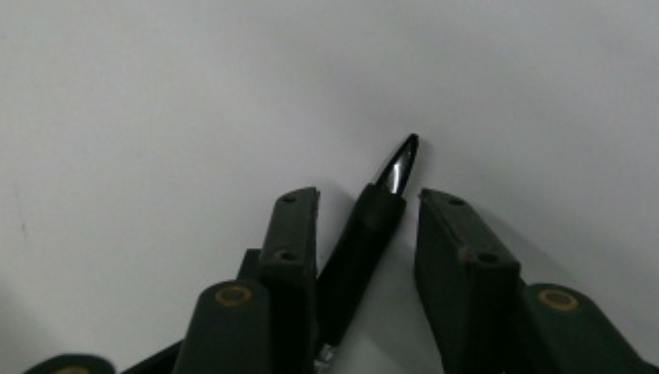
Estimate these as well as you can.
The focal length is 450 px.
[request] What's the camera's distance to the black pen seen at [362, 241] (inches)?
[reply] 4.2 inches
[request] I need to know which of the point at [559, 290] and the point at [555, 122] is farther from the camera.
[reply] the point at [555, 122]
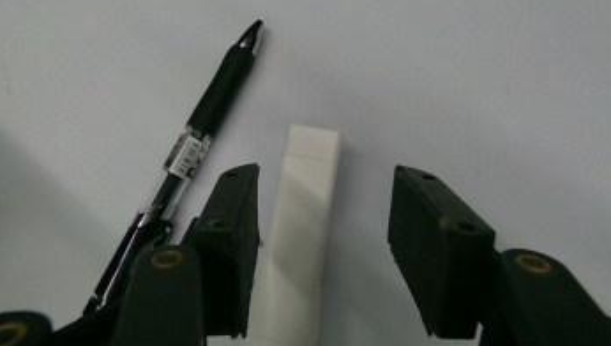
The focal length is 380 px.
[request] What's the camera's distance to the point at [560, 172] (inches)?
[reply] 5.9 inches
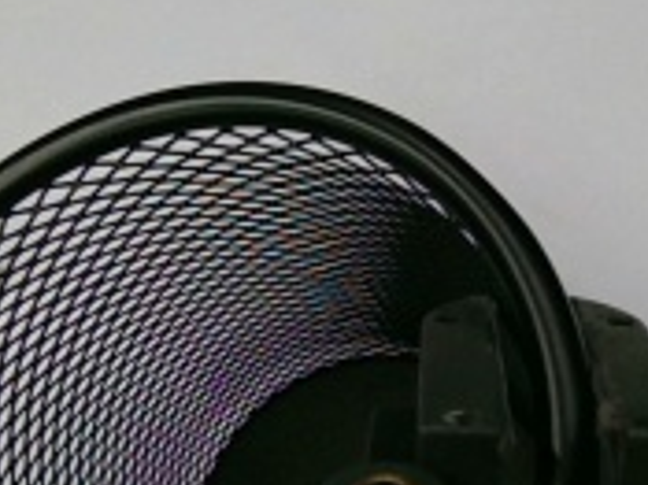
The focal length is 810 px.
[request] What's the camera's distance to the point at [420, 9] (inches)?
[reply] 11.7 inches
